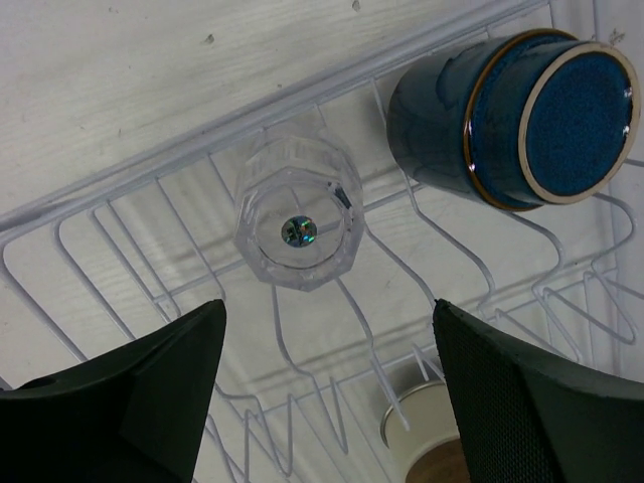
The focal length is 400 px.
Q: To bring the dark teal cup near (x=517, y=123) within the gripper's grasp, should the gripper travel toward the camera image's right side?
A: Yes.
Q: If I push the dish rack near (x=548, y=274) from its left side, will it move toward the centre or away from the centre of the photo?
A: Away from the centre.
